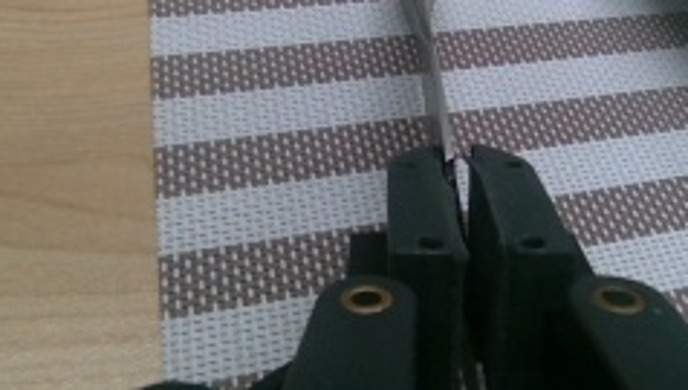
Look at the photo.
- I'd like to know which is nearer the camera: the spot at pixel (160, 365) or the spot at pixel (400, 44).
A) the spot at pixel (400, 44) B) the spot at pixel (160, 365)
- B)
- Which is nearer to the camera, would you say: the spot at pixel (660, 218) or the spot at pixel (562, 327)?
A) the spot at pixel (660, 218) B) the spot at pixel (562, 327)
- B)
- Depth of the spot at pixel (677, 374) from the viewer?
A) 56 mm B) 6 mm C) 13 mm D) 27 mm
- A)
